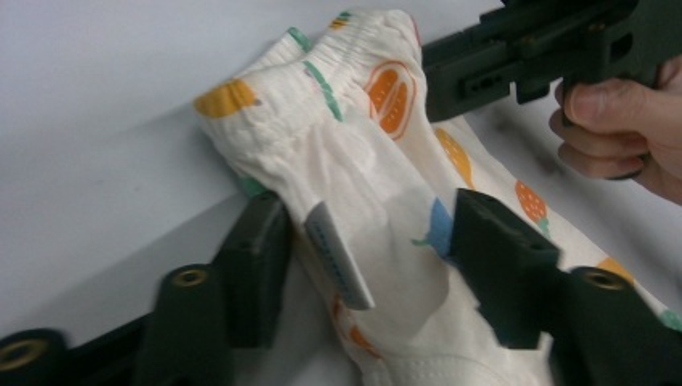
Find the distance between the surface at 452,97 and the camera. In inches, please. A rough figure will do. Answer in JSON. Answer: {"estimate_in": 6}
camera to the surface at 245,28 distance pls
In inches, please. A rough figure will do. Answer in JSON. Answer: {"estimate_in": 6}
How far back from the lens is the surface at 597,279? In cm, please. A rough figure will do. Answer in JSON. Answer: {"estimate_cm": 7}
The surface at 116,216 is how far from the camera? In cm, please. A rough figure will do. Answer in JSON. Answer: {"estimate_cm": 9}
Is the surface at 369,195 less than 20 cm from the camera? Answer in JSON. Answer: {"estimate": true}
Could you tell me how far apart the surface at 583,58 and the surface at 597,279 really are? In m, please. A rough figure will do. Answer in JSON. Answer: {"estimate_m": 0.11}
